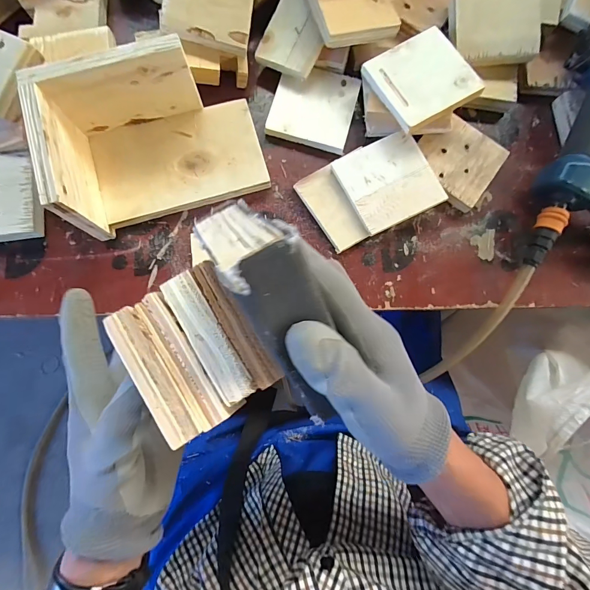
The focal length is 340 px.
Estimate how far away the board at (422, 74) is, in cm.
35.8
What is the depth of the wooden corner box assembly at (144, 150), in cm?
33.0
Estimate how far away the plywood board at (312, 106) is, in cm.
38.7
